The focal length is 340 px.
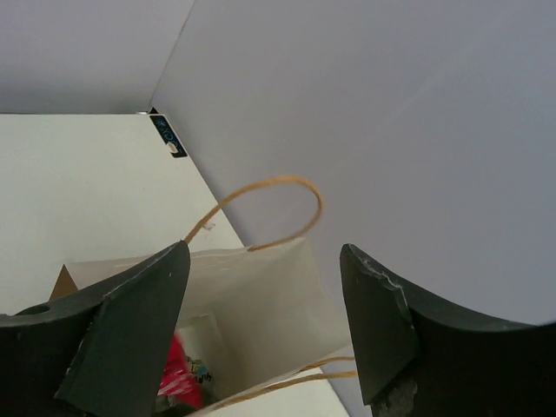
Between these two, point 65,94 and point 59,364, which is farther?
point 65,94

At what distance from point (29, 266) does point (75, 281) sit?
309 millimetres

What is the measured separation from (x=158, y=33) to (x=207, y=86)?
120 mm

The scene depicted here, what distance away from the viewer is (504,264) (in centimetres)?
38.6

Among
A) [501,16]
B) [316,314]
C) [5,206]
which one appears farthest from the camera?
[5,206]

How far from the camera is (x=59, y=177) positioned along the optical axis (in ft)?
1.65

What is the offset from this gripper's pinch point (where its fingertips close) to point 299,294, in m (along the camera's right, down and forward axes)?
(0.027, 0.063, 0.183)

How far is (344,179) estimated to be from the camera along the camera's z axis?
19.42 inches

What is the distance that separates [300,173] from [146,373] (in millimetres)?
458

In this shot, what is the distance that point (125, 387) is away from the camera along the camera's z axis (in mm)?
88

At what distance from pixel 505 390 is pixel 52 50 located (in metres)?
0.66

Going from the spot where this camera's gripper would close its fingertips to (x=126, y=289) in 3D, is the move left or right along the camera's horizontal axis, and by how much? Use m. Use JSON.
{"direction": "left", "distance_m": 0.034}

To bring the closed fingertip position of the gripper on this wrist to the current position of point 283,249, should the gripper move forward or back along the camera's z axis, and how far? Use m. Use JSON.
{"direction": "forward", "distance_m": 0.194}

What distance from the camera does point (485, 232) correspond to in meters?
0.39

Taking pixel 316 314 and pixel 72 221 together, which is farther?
pixel 72 221

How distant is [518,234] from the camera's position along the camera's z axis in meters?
0.37

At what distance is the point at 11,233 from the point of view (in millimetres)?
426

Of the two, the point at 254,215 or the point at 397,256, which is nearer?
the point at 397,256

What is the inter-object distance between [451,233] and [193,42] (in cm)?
53.7

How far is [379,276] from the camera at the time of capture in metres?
0.10

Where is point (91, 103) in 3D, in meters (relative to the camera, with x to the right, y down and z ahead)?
(-0.355, -0.209, 0.641)

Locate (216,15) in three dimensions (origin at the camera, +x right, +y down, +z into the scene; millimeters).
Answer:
(-104, -334, 567)

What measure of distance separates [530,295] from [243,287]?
1.064 feet

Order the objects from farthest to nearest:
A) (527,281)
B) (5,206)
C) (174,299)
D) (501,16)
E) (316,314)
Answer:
(5,206) > (527,281) > (501,16) > (316,314) > (174,299)

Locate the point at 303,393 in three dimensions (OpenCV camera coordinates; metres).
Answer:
(0.041, 0.288, 0.543)

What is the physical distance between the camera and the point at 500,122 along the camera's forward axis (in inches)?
14.30

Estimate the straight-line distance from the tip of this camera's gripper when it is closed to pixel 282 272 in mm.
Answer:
206
